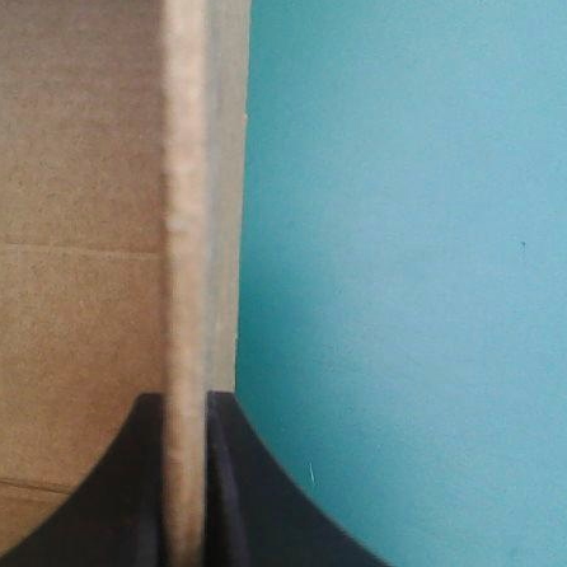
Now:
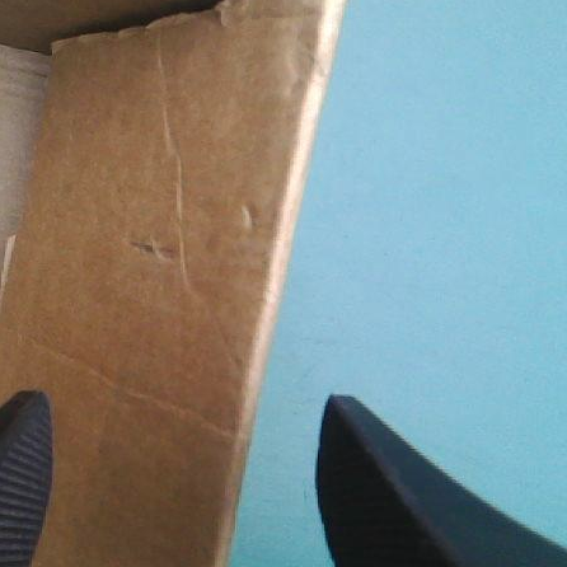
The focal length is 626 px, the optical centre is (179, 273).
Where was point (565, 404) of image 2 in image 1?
[524, 421]
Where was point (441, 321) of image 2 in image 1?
[416, 349]
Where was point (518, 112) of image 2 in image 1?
[471, 206]
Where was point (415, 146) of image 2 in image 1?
[393, 229]
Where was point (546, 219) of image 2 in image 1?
[498, 279]
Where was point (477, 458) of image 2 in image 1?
[448, 455]
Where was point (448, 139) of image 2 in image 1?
[417, 224]
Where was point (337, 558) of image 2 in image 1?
on the gripper
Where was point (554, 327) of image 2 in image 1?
[510, 359]
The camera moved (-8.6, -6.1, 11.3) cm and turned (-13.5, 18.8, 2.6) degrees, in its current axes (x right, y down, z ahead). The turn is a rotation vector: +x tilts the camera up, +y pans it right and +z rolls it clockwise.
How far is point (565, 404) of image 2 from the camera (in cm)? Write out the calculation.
In image 1: (524, 421)
Lens distortion: small
With the camera's turn undone = (524, 421) rotated by (13.5, -18.8, -2.6) degrees = (287, 253)
Shift in x = 287 − 565 = -278 px
Pixels from centre = 287 − 179 = 108 px
Depth = (focal length × move right − pixels from centre × move ahead) ÷ shift = (626 × (-8.6) − 108 × 11.3) ÷ (-278) = (-5383.6 − 1220.4) ÷ (-278) = -6604 ÷ (-278) = 23.8 cm
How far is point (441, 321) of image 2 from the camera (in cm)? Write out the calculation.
In image 1: (416, 349)
Lens distortion: small
With the camera's turn undone = (416, 349) rotated by (13.5, -18.8, -2.6) degrees = (199, 194)
Shift in x = 199 − 441 = -242 px
Pixels from centre = 199 − 179 = 20 px
Depth = (focal length × move right − pixels from centre × move ahead) ÷ shift = (626 × (-8.6) − 20 × 11.3) ÷ (-242) = (-5383.6 − 226) ÷ (-242) = -5609.6 ÷ (-242) = 23.2 cm
